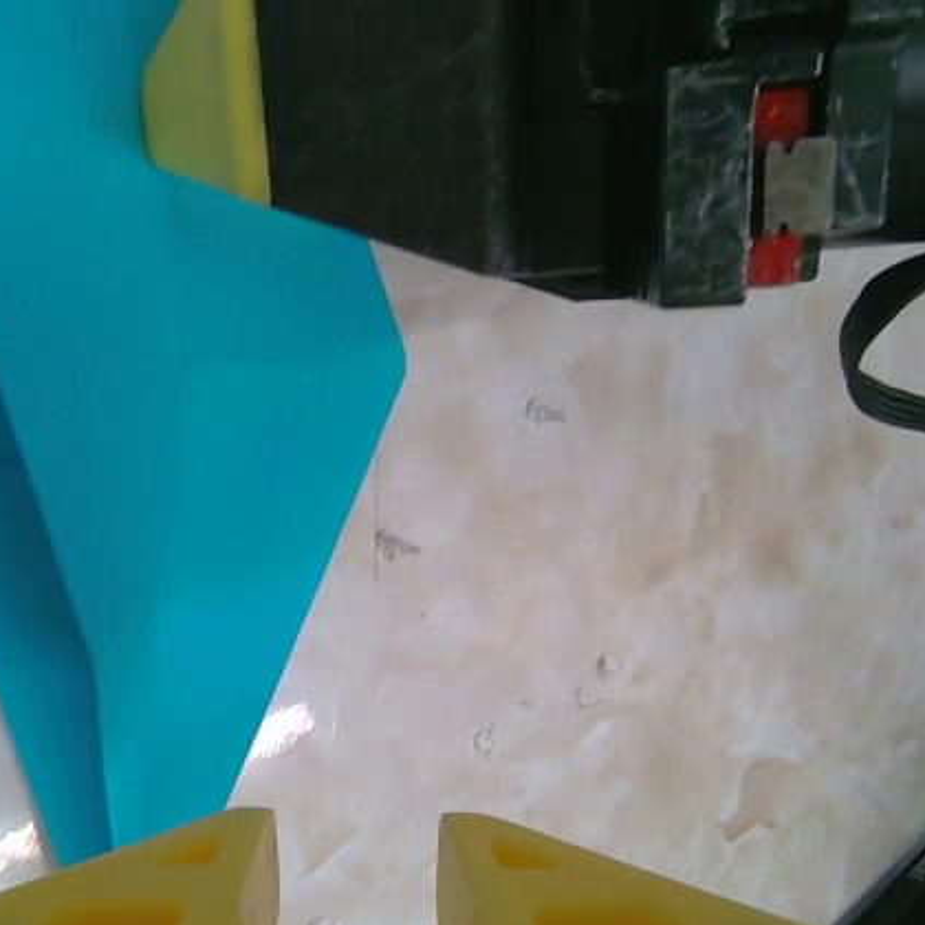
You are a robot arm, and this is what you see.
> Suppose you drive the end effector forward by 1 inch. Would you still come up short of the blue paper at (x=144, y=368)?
yes
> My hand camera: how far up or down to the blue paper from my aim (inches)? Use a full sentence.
Aligning the fingers with the blue paper, as seen in the wrist camera, takes a vertical move of 1.3 inches up.
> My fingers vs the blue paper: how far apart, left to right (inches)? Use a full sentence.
The left-right offset of the blue paper with respect to the end effector is 1.5 inches to the left.
